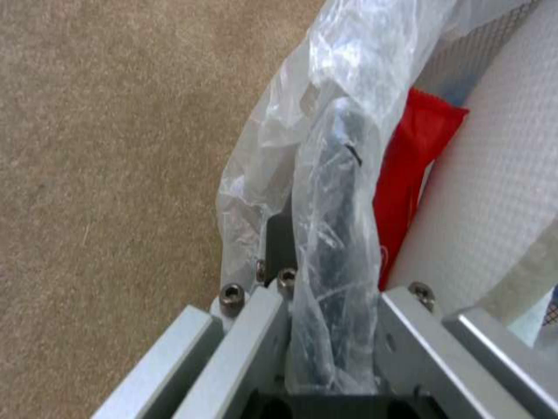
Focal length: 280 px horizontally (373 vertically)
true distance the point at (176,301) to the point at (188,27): 0.283 m
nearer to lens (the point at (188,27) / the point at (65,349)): the point at (65,349)
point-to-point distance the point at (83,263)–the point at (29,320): 0.052 m
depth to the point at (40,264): 0.261 m
